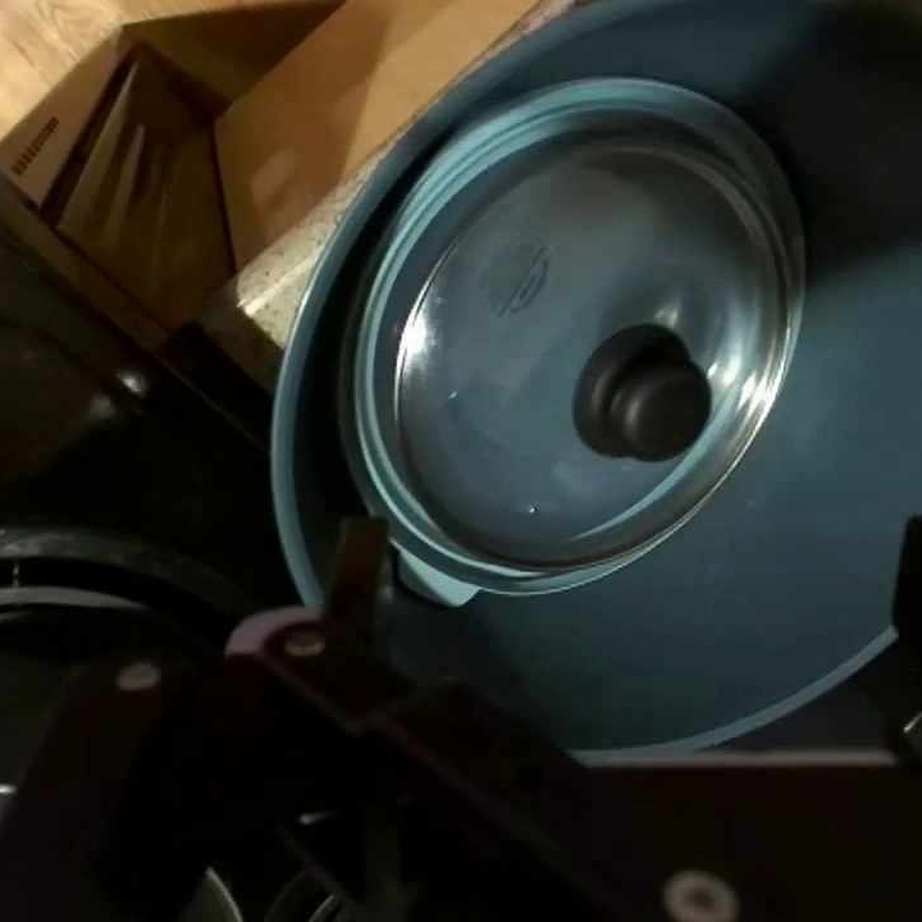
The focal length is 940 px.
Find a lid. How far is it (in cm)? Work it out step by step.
Position in the image: (533, 346)
Edges: (450, 574), (692, 91)
Size in pixels = sqrt((692 - 450)^2 + (574 - 91)^2) = 540 px
Real size: about 21.2 cm
Depth = focal length * real size / size in pixels = 940 * 21.2 / 540 = 36.9 cm
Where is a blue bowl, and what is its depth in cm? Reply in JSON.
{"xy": [917, 386], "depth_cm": 40.3}
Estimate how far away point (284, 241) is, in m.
0.399
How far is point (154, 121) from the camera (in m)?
0.764
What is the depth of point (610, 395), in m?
0.357
